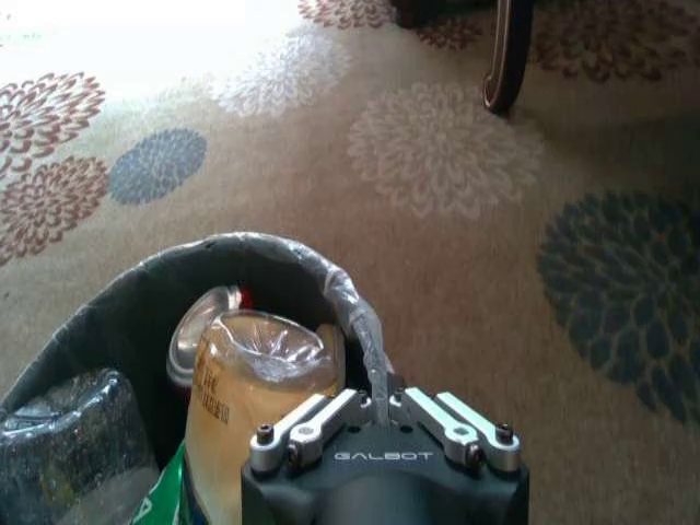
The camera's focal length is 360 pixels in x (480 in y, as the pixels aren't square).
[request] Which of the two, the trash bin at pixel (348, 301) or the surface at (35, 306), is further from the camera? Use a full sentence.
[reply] Looking at the trash bin at pixel (348, 301) and the surface at (35, 306), the one further back is the surface at (35, 306).
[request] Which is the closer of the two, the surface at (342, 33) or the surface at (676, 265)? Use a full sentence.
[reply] From the camera's viewpoint, the closer of the surface at (342, 33) and the surface at (676, 265) is the surface at (676, 265).
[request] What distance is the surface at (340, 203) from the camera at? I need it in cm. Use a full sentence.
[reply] From the viewpoint of this photo, the surface at (340, 203) is 74.1 cm away.
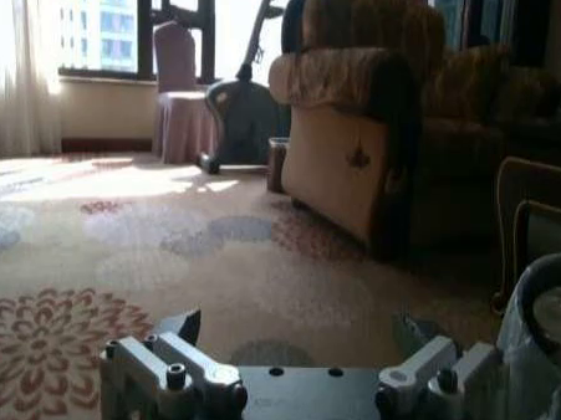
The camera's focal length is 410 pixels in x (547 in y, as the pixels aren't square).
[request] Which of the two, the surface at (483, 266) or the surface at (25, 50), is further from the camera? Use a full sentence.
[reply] Looking at the surface at (483, 266) and the surface at (25, 50), the one further back is the surface at (25, 50).
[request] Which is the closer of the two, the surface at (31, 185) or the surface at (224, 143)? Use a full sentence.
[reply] From the camera's viewpoint, the closer of the surface at (31, 185) and the surface at (224, 143) is the surface at (31, 185).
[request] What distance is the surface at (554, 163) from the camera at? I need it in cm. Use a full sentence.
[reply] From the viewpoint of this photo, the surface at (554, 163) is 121.9 cm away.
